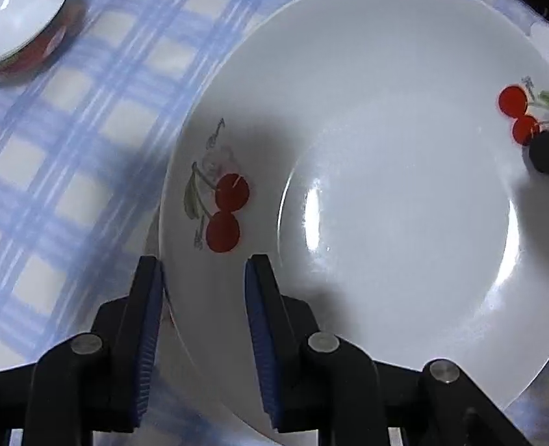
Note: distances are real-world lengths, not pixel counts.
direct distance the spot at pixel (174, 379)–the spot at pixel (232, 72) ... 165mm.
estimated 3D distance, the spot at pixel (86, 176) to the spot at pixel (73, 212) ... 24mm.
distance between the spot at pixel (322, 1) and the spot at pixel (427, 307) ... 128mm.
distance camera to the spot at pixel (412, 286) ... 162mm.
depth of the spot at pixel (322, 1) ... 124mm.
viewer distance to the spot at pixel (174, 379) ... 207mm.
range delta the spot at pixel (427, 307) minus the spot at pixel (232, 72) ... 39mm.
